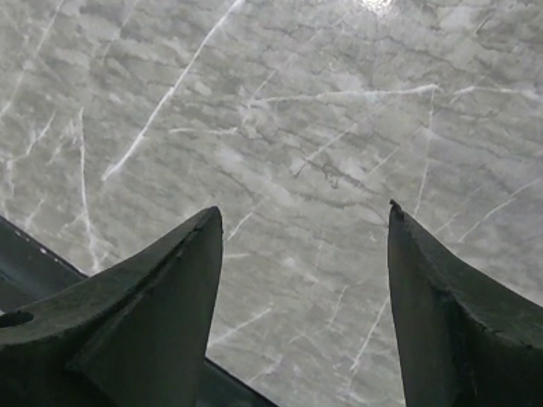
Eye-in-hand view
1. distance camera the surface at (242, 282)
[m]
about 0.340 m
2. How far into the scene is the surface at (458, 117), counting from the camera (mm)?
about 215 mm
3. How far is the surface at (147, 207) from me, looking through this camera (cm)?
about 34.8 cm
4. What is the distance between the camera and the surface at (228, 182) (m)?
about 0.301 m
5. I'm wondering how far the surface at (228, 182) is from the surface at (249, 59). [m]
about 0.075 m
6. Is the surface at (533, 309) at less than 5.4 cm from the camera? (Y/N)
N
